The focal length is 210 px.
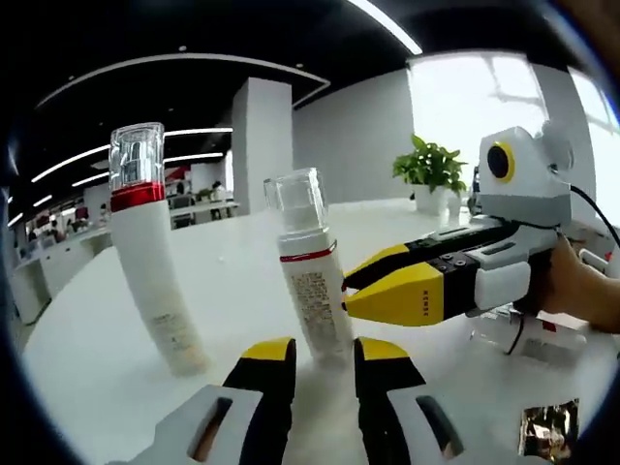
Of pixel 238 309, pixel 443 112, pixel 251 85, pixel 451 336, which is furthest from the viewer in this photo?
pixel 251 85

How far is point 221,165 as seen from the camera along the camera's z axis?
14.978 ft

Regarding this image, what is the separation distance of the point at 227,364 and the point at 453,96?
2.688m

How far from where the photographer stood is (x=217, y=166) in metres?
4.510

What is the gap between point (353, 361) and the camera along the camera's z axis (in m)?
0.125

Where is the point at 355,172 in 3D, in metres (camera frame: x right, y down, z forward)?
(0.505, -1.036, 2.810)

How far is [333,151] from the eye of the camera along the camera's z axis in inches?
119.25

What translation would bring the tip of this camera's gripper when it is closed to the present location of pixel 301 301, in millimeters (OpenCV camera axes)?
(-7, -20, -16)

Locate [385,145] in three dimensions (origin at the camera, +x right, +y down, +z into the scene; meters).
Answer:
(0.836, -1.273, 2.332)

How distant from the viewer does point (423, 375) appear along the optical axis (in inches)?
4.07

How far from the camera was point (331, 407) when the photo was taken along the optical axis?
91mm

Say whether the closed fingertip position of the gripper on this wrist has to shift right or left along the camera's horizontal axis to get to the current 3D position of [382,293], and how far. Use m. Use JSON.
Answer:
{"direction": "right", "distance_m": 0.030}

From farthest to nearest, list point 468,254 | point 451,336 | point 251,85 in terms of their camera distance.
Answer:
point 251,85 > point 451,336 > point 468,254

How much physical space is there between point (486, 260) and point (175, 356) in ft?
0.629

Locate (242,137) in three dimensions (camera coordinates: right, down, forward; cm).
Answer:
(-103.7, -144.5, 234.6)

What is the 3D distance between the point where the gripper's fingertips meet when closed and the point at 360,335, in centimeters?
5.1

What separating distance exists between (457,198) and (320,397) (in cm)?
96.3

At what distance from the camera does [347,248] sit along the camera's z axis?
0.371 metres

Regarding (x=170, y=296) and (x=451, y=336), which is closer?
(x=170, y=296)

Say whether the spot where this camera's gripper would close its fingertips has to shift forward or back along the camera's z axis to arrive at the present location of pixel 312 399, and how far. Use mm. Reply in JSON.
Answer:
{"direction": "back", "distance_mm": 28}

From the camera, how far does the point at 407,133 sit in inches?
80.78

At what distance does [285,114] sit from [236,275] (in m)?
2.963

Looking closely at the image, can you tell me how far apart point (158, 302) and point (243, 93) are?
10.382 feet

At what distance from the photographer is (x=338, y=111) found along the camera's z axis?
273.9cm

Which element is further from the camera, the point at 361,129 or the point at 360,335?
the point at 361,129

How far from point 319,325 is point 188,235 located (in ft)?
2.032

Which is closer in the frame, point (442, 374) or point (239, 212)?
point (442, 374)
